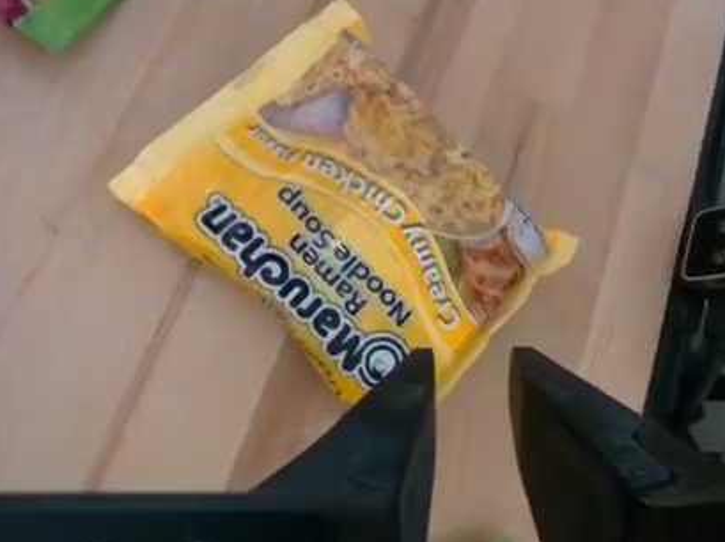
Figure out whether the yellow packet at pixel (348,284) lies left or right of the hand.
Left.
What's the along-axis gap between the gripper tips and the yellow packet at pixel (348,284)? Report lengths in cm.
Roughly 11 centimeters.
